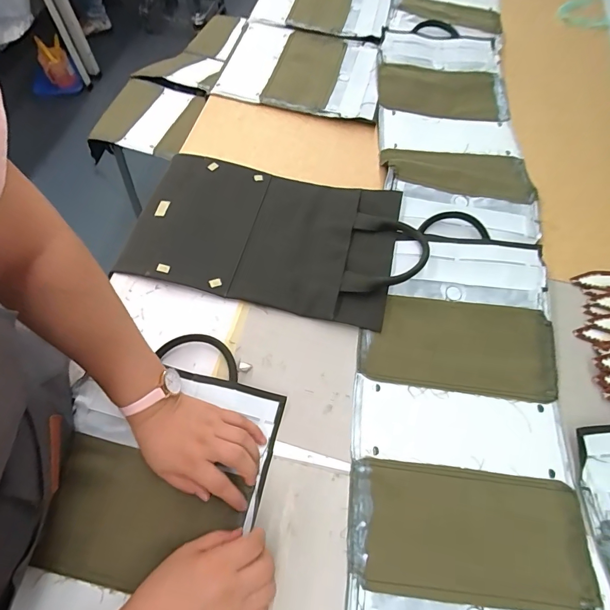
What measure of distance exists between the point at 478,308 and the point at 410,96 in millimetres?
443

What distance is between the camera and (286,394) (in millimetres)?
466

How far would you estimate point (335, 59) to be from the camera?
2.567ft

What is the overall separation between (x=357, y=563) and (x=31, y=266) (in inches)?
15.68

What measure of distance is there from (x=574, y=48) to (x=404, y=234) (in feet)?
2.371

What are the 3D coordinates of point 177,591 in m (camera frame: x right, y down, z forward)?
(-0.103, 0.232, 0.315)

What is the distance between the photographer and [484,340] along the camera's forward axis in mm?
509

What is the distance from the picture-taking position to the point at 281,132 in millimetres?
676

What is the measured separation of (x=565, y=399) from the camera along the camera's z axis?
0.482 metres

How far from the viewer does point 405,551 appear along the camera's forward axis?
0.399m

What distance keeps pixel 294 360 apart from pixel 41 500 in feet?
0.922

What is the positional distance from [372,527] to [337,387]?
0.153 meters

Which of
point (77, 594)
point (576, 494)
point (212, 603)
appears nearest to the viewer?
point (212, 603)

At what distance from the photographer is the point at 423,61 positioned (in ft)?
2.501

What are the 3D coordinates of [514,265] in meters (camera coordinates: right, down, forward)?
(0.291, -0.055, 0.538)

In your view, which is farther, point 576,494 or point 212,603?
point 576,494

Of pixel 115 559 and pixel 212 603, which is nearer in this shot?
pixel 212 603

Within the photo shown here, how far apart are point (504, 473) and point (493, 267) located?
0.867 ft

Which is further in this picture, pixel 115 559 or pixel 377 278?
pixel 377 278

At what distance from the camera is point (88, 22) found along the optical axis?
2.153 meters

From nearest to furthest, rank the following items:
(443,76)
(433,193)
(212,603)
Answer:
(212,603) → (433,193) → (443,76)

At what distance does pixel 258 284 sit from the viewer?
20.96 inches

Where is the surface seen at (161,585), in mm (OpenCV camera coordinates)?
(-118, 229, 319)
